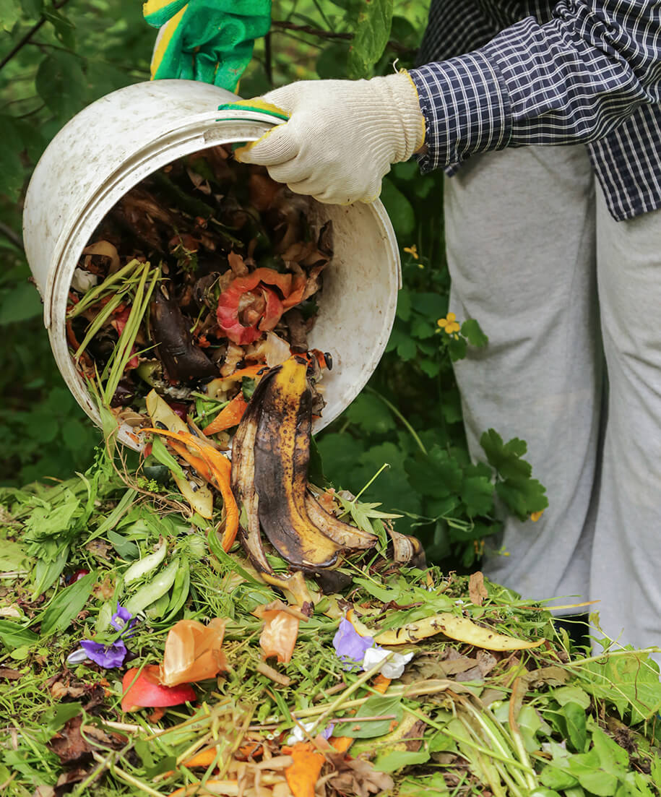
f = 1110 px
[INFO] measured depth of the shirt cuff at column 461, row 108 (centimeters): 87
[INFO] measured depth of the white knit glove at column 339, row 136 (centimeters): 83
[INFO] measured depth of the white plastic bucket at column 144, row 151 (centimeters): 79
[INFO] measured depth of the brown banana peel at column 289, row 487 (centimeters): 87
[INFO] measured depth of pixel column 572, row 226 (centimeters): 111
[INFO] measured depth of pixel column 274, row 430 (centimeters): 87
